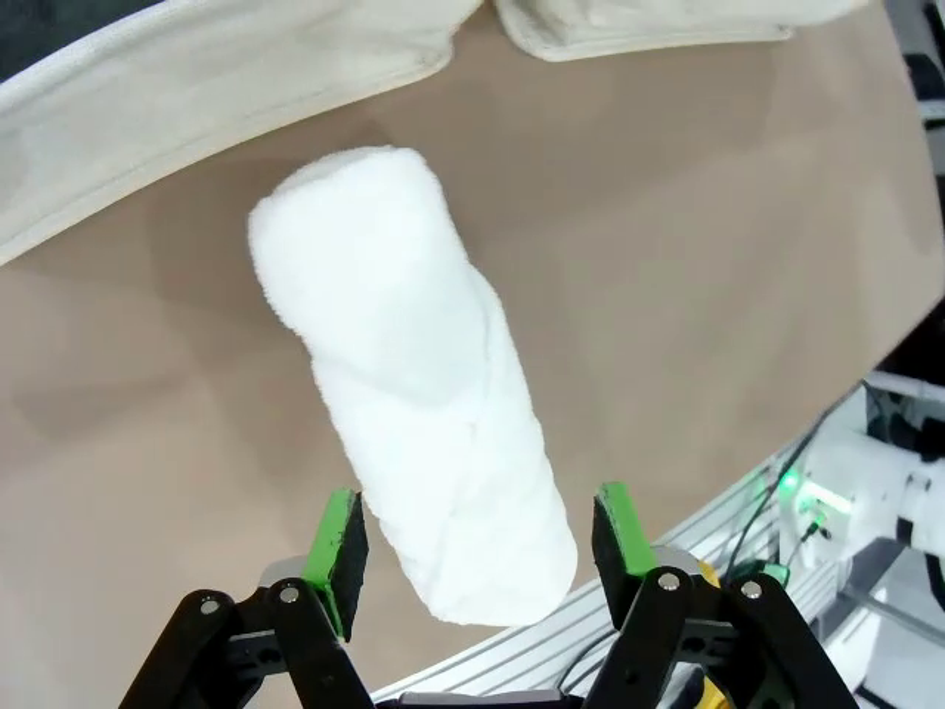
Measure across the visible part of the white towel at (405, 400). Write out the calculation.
Real size ≈ 8.0 cm
Edge pixels: (338, 434), (514, 347)
Size in the image = √((514 - 338)² + (434 - 347)²) = 196 px
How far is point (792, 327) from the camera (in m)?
0.367
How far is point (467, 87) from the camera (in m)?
0.254
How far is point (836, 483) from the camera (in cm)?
56.0
